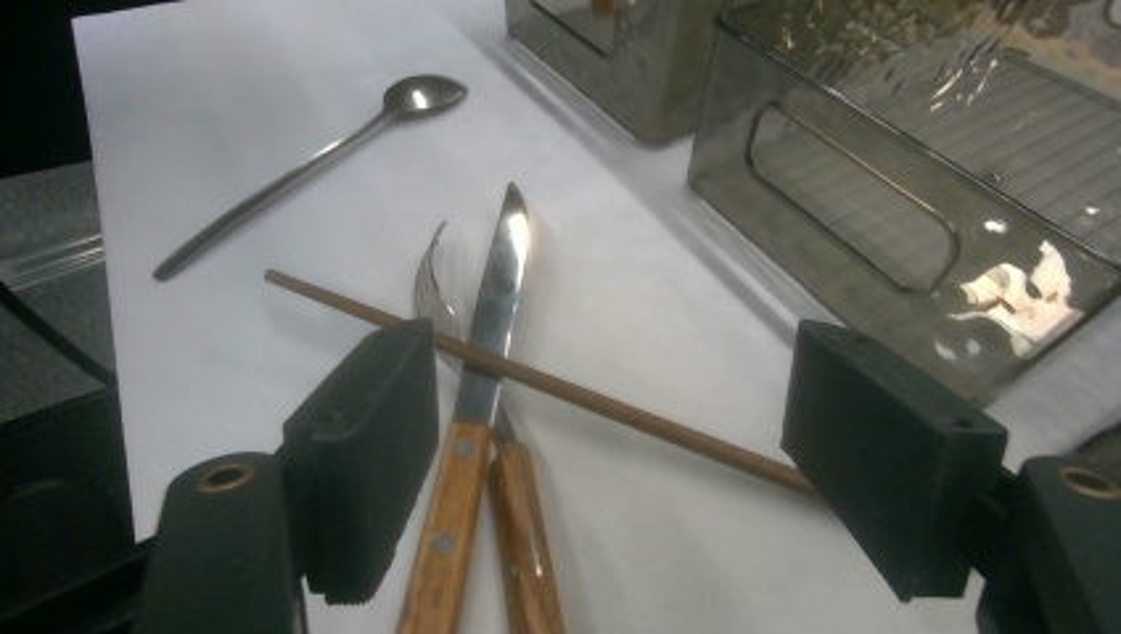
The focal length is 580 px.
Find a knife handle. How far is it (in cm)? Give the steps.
Position in the image: (519, 487)
Endpoints: (501, 543), (546, 535)
Size in pixels = sqrt((546 - 501)^2 + (543 - 535)^2) = 46 px
Real size: about 1.2 cm
Depth = focal length * real size / size in pixels = 580 * 1.2 / 46 = 15.1 cm
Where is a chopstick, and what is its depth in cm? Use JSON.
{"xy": [733, 455], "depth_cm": 18.1}
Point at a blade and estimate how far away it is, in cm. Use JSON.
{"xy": [495, 305], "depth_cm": 20.5}
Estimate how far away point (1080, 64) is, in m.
0.33
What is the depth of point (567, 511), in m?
0.17
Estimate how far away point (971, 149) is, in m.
0.29
